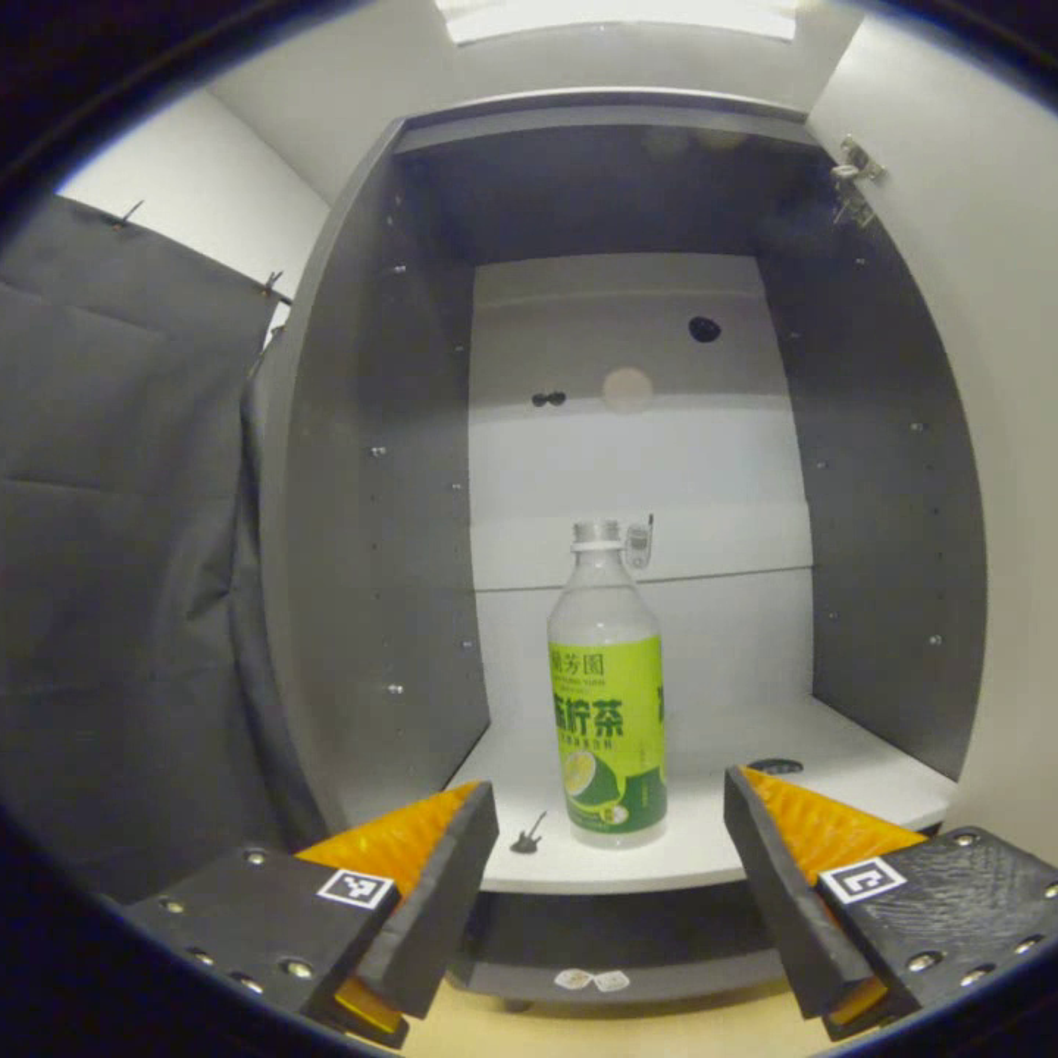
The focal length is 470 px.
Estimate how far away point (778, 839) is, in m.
0.09
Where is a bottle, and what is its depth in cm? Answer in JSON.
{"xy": [603, 626], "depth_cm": 24.8}
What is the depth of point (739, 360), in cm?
50.9
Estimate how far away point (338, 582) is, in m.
0.23
